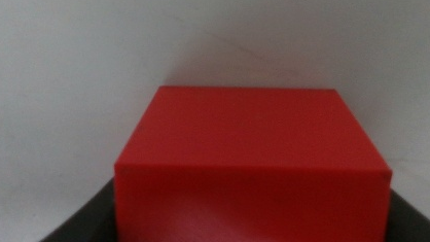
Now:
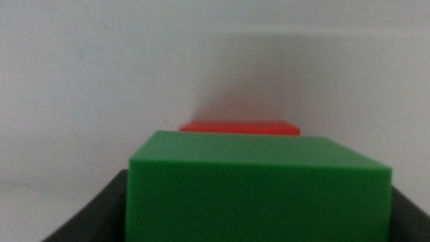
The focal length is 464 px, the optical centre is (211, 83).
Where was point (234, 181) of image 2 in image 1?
moved
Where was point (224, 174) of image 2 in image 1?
moved
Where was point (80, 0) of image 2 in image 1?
out of view
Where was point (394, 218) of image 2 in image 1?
on the gripper
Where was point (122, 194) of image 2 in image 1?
on the gripper
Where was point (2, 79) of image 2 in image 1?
out of view
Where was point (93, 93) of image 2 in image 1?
out of view
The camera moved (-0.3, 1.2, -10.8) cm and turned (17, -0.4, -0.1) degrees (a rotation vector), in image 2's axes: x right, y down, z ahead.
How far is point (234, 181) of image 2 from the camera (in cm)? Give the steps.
Same point in image 1: it moved, so can't triangulate
Depth ≈ 9.3 cm
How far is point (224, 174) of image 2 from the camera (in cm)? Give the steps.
Same point in image 1: it moved, so can't triangulate
Depth ≈ 9.3 cm
